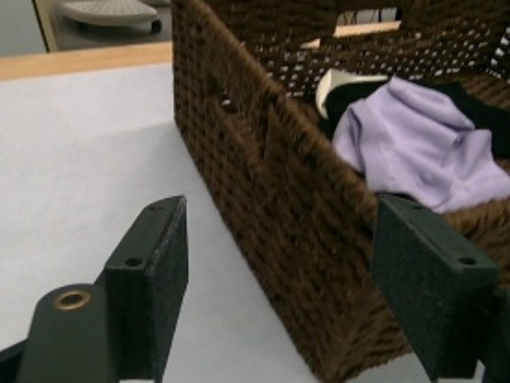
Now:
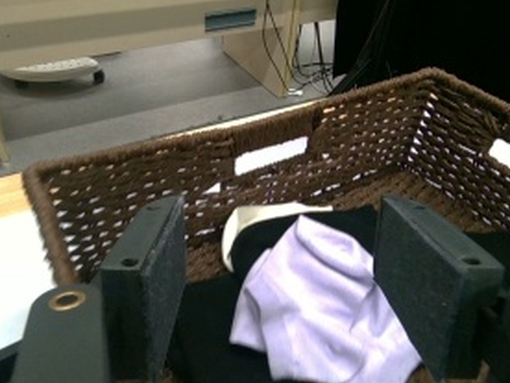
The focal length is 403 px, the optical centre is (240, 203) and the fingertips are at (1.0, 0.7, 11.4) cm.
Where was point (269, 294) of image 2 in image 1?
[370, 118]
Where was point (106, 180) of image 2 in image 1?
[228, 5]
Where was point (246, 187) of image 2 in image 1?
[343, 49]
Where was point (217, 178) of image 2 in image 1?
[318, 32]
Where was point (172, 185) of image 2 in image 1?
[281, 29]
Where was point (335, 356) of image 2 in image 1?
[424, 185]
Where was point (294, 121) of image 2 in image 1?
out of view
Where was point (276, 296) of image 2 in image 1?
[375, 122]
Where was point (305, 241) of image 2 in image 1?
[399, 92]
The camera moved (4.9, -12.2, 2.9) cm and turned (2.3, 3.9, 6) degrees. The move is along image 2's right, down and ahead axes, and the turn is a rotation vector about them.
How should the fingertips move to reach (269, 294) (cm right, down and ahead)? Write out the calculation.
In image 1: (370, 118)
Lens distortion: small
Corrected for the turn = (370, 118) rotated by (-2.3, -3.9, -6) degrees = (331, 125)
Disparity in y = 125 − 294 = -169 px
Pixels from centre = 125 − 203 = -78 px
Depth = (focal length × move down − pixels from centre × move ahead) / disparity = (403 × (-12.2) − (-78) × 2.9) / (-169) = (-4916.6 − (-226.2)) / (-169) = -4690.4 / (-169) = 27.8 cm
Right of the camera = (x − centre x) × depth / focal length = (269 − 240) × 27.8 / 403 = 2.0 cm
Down from the camera = (y − centre y) × depth / focal length = (294 − 203) × 27.8 / 403 = 6.3 cm
Offset = (right, down, depth) − fingertips = (2.0, 6.3, 27.8) − (1.0, 0.7, 11.4) = (1.0, 5.6, 16.4) cm
Would the fingertips close on that exact spot? no
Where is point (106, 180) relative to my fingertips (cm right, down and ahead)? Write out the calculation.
In image 1: (228, 5)
Lens distortion: small
Corrected for the turn = (228, 5) rotated by (-2.3, -3.9, -6) degrees = (181, 27)
Disparity in y = 27 − 180 = -153 px
Pixels from centre = 27 − 203 = -176 px
Depth = (focal length × move down − pixels from centre × move ahead) / disparity = (403 × (-12.2) − (-176) × 2.9) / (-153) = (-4916.6 − (-510.4)) / (-153) = -4406.2 / (-153) = 28.8 cm
Right of the camera = (x − centre x) × depth / focal length = (106 − 240) × 28.8 / 403 = -9.6 cm
Down from the camera = (y − centre y) × depth / focal length = (180 − 203) × 28.8 / 403 = -1.6 cm
Offset = (right, down, depth) − fingertips = (-9.6, -1.6, 28.8) − (1.0, 0.7, 11.4) = (-10.6, -2.3, 17.4) cm
Would the fingertips close on that exact spot? no
